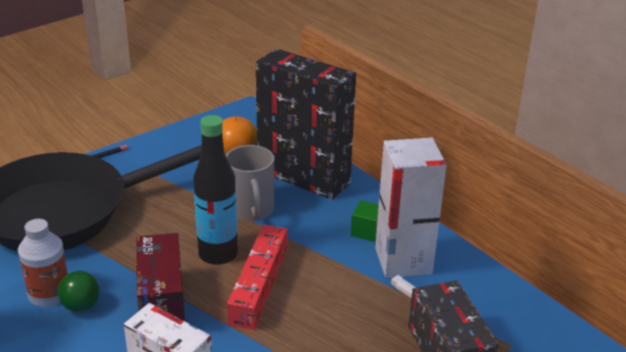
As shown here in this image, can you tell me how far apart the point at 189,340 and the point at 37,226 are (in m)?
0.356

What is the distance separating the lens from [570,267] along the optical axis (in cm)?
137.2

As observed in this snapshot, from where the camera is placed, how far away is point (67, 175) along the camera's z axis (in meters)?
1.441

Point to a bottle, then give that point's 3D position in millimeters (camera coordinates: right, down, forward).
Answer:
[215, 197], at (-138, 30, 1208)

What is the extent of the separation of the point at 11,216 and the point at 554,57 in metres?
1.975

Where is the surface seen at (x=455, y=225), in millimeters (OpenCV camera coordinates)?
(257, 88, 1559)

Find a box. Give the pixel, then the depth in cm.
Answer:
(409, 206), 119.4 cm

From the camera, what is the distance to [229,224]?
1244mm

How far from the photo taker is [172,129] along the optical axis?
1597mm

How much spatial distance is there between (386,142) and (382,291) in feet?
0.704

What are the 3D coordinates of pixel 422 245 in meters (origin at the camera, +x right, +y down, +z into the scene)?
(0.156, 0.100, 1.238)

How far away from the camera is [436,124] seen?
1.508 meters

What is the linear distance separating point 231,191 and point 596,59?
5.939 ft

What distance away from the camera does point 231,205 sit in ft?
4.037

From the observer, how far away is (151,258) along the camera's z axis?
3.834 feet

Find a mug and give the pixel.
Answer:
(253, 182)

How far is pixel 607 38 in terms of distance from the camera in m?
2.626

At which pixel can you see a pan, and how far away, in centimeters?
(58, 194), 140.9 centimeters
